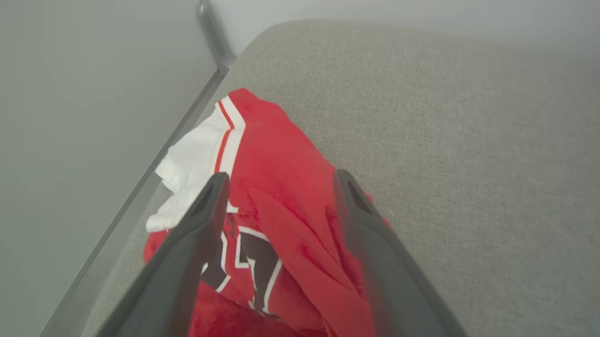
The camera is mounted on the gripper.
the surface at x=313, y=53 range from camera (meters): 0.35
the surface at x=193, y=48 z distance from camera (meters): 0.57
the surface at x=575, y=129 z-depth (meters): 0.25
